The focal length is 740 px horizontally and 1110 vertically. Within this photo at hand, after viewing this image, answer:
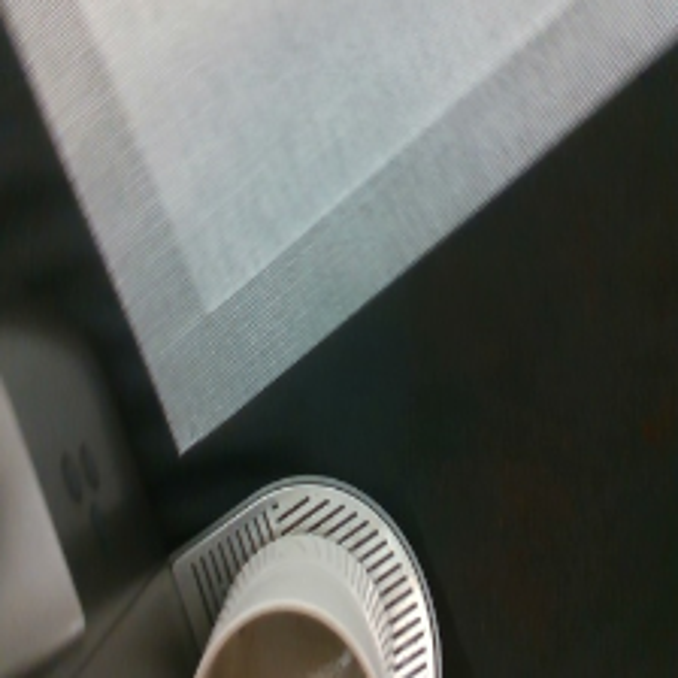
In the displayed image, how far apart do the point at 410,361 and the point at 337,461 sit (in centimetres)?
5.9

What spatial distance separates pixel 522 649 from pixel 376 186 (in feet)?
0.67

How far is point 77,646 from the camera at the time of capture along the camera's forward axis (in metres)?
0.31

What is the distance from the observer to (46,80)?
0.44 meters

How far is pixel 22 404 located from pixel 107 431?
0.274 feet

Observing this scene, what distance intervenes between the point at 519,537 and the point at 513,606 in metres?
0.03

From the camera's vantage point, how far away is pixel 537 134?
43.9 cm

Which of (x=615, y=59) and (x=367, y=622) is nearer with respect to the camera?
(x=367, y=622)

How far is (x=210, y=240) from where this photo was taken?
0.45 m

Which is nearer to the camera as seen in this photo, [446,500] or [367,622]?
[367,622]

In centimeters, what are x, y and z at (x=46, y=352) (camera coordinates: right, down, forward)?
(-15.0, 0.4, 37.1)

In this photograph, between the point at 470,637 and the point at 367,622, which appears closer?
the point at 367,622

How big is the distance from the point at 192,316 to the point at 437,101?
169 millimetres

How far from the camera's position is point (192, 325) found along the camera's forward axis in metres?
0.45

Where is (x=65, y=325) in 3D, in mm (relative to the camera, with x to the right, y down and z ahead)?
(-159, -5, 419)

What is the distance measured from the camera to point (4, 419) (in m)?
0.31

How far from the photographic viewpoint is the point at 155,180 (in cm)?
44.4

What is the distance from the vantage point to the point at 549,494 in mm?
443

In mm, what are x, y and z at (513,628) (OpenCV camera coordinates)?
(97, 114, 444)

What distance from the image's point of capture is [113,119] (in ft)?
1.46

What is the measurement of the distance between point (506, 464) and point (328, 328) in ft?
0.39
